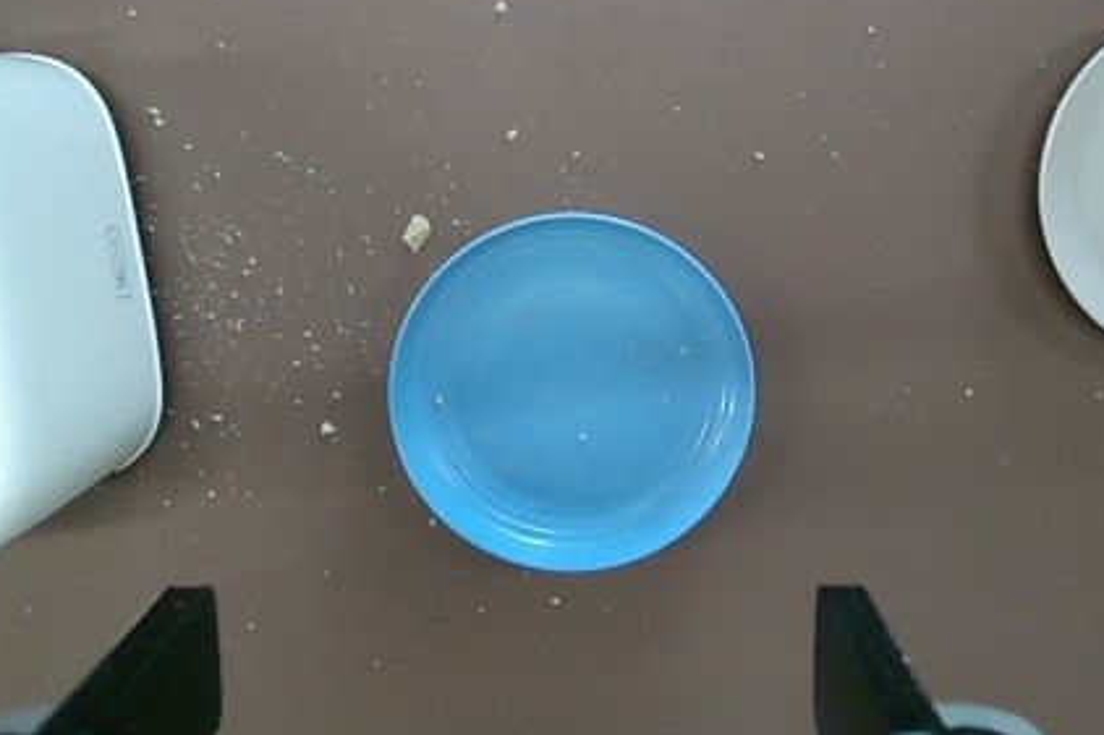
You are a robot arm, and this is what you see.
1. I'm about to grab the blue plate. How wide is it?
roughly 0.197 m
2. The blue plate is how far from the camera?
roughly 0.563 m
